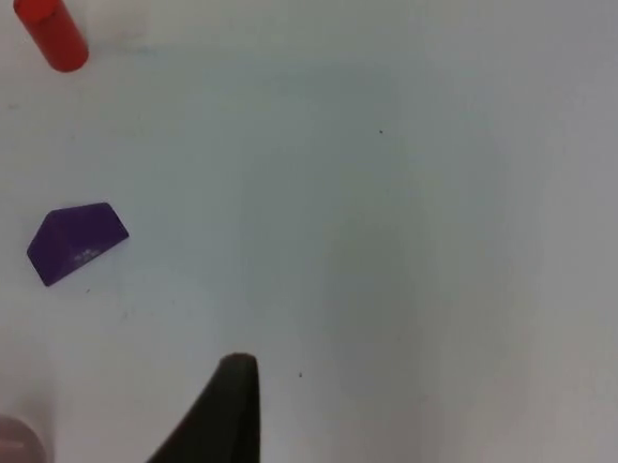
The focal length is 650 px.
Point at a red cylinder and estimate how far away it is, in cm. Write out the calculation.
Location: (50, 27)
Edges: (33, 38), (71, 16)
Span in the image = sqrt((71 - 33)^2 + (38 - 16)^2) = 44 px
Actual span ≈ 2.8 cm
Depth = focal length * actual span / span in the image = 650 * 2.8 / 44 = 41.4 cm
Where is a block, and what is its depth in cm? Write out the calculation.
Location: (76, 241)
Edges: (31, 261), (112, 209)
Span in the image = sqrt((112 - 31)^2 + (261 - 209)^2) = 96 px
Actual span ≈ 5.9 cm
Depth = focal length * actual span / span in the image = 650 * 5.9 / 96 = 39.9 cm
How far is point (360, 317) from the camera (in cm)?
39.8
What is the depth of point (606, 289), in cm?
40.2
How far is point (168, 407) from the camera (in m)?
0.38
